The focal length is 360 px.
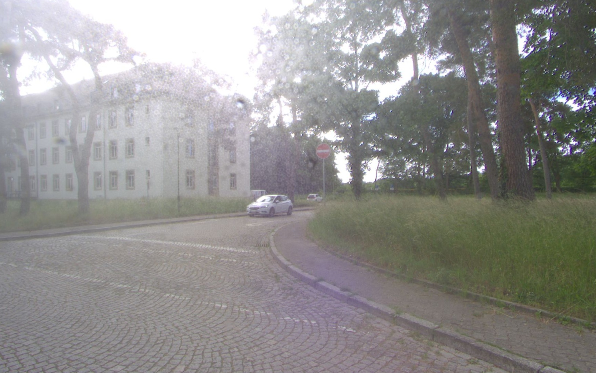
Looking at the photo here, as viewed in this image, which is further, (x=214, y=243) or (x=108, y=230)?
(x=108, y=230)

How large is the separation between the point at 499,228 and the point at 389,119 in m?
11.3

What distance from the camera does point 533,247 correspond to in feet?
17.4

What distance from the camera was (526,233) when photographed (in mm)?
6326

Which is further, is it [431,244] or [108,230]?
[108,230]

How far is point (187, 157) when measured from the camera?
136 ft

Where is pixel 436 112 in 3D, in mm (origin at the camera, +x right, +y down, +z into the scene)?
(6924, -3586, 18542)

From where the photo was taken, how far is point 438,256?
6331 mm

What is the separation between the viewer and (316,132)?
21.3 m

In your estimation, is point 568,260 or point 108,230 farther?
point 108,230

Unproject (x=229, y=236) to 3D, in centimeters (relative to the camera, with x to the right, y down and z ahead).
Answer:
(-258, 179, 1336)

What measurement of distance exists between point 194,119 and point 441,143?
57.7 m

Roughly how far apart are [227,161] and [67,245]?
3843cm

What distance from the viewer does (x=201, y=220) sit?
68.5 ft

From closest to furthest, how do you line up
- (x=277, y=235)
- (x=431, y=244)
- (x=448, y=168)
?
(x=431, y=244) < (x=277, y=235) < (x=448, y=168)

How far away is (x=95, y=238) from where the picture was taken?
12.4 m

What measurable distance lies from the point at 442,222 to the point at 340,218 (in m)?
3.82

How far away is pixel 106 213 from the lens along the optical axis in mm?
18722

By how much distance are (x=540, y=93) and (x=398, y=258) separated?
14.6ft

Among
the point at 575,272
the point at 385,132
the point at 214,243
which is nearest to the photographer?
the point at 575,272

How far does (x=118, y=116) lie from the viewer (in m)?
41.6

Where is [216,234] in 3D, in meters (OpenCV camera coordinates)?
(-3.18, 1.79, 13.85)

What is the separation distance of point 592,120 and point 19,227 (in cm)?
2318
